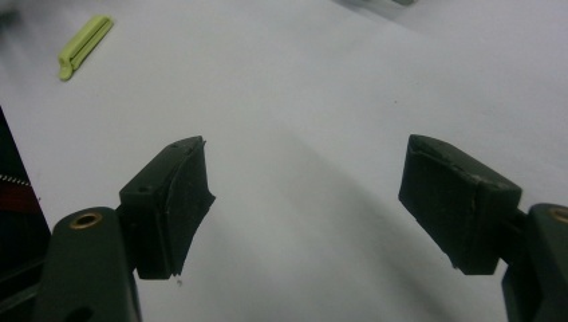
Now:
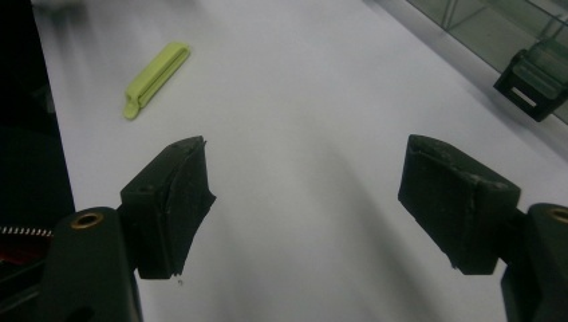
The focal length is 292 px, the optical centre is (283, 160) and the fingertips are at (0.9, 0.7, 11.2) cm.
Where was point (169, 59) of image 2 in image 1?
[94, 26]
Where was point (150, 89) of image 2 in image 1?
[81, 51]
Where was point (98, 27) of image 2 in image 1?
[32, 22]
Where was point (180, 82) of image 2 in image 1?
[107, 44]
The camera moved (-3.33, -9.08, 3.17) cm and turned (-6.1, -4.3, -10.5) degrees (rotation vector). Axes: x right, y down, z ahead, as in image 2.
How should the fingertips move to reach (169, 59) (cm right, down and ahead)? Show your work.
Same point in image 1: (94, 26)
Lens distortion: small
With the camera's turn undone = (94, 26) rotated by (6.1, 4.3, 10.5) degrees = (144, -39)
Parallax in y = -39 - 59 = -98 px
Pixels from centre = -39 - 160 = -199 px
Depth = (focal length * move down - pixels from centre * move ahead) / parallax = (292 * (-9.08) - (-199) * 3.17) / (-98) = (-2651.36 - (-630.83)) / (-98) = -2020.53 / (-98) = 20.6 cm
Right of the camera = (x - centre x) * depth / focal length = (169 - 283) * 20.6 / 292 = -8.0 cm
Down from the camera = (y - centre y) * depth / focal length = (59 - 160) * 20.6 / 292 = -7.1 cm
Offset = (right, down, depth) - fingertips = (-8.0, -7.1, 20.6) - (0.9, 0.7, 11.2) = (-8.9, -7.8, 9.4) cm
Between the fingers? no
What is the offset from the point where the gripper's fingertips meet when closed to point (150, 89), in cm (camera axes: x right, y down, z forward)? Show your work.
Same point in image 1: (81, 51)
Lens distortion: small
With the camera's turn undone = (81, 51) rotated by (6.1, 4.3, 10.5) degrees = (128, -14)
Parallax in y = -14 - 89 = -103 px
Pixels from centre = -14 - 160 = -174 px
Depth = (focal length * move down - pixels from centre * move ahead) / parallax = (292 * (-9.08) - (-174) * 3.17) / (-103) = (-2651.36 - (-551.58)) / (-103) = -2099.78 / (-103) = 20.4 cm
Right of the camera = (x - centre x) * depth / focal length = (150 - 283) * 20.4 / 292 = -9.3 cm
Down from the camera = (y - centre y) * depth / focal length = (89 - 160) * 20.4 / 292 = -5.0 cm
Offset = (right, down, depth) - fingertips = (-9.3, -5.0, 20.4) - (0.9, 0.7, 11.2) = (-10.2, -5.7, 9.2) cm
Between the fingers? no
